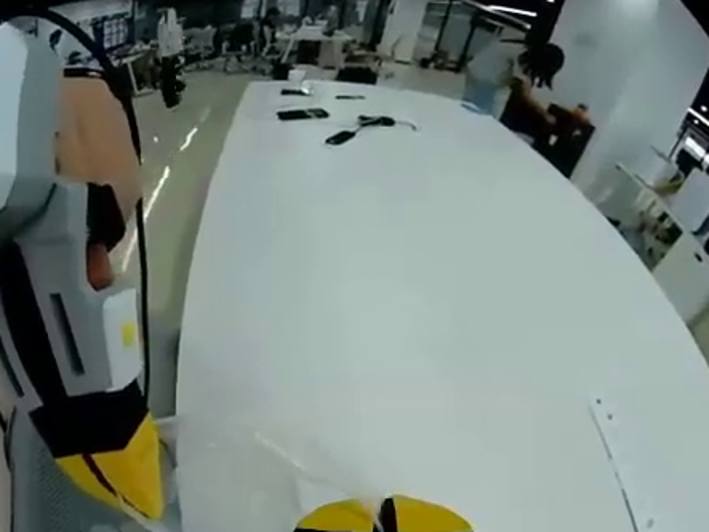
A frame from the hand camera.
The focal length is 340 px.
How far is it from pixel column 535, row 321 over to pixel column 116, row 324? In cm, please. 57.8
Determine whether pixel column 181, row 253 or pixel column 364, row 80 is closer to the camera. pixel column 181, row 253
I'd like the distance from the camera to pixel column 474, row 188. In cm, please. 82.8
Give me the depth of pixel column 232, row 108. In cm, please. 359.8
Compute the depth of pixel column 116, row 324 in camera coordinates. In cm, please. 7.9
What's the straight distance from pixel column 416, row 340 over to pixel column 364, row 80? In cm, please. 447.7
